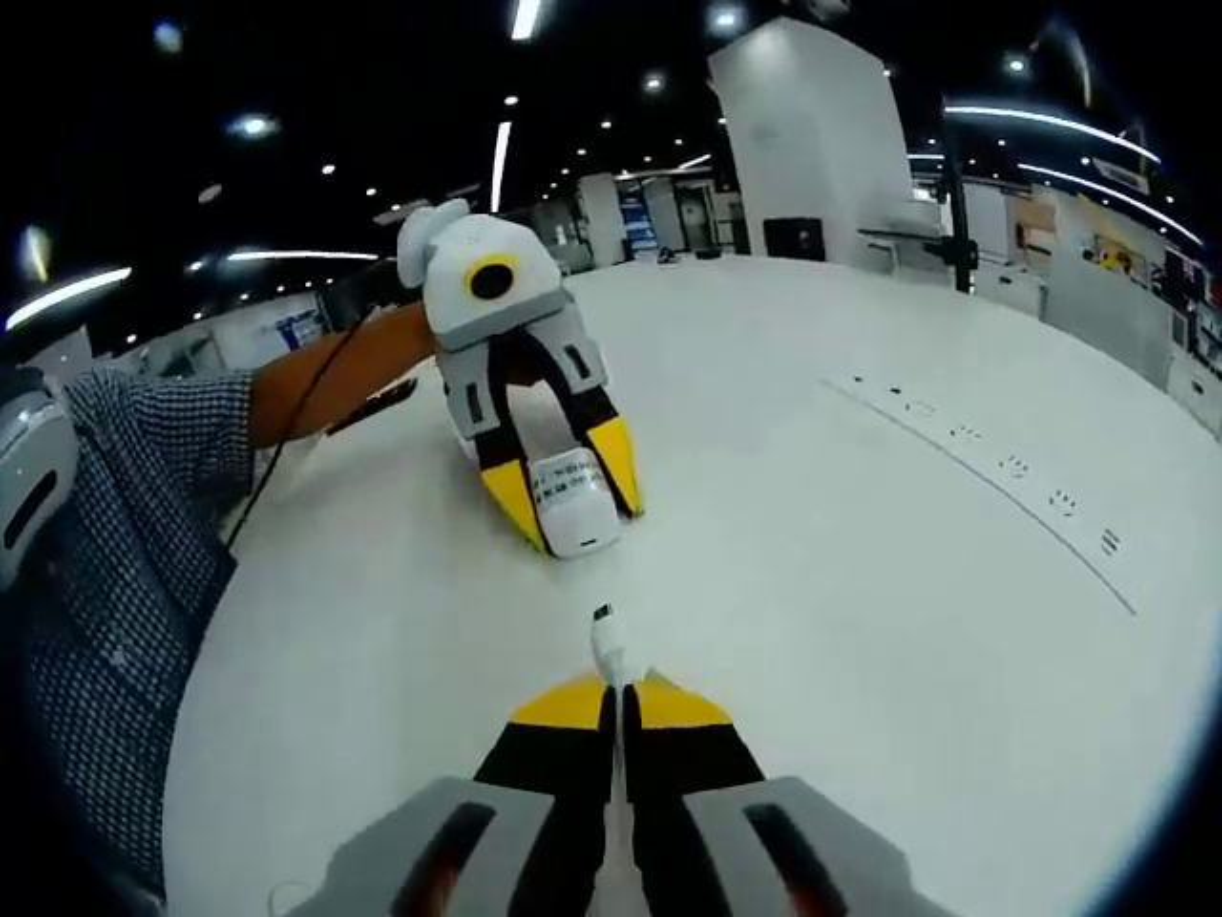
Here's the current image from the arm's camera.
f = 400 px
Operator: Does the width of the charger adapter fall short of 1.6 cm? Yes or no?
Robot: no
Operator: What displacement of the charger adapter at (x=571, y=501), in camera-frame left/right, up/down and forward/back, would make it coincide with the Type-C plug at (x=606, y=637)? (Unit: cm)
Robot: right by 1.6; down by 4.9; back by 3.6
